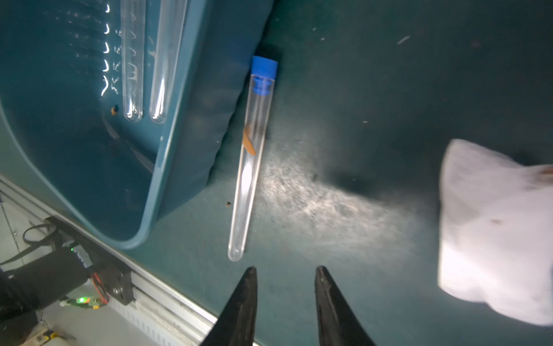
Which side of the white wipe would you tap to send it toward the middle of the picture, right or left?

right

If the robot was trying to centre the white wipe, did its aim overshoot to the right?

no

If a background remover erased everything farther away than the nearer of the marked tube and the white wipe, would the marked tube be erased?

yes

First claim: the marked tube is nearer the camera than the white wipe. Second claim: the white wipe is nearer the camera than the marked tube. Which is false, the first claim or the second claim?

the first claim

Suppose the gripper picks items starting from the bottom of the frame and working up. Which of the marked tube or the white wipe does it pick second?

the marked tube

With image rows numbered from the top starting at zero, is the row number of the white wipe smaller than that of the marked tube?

no

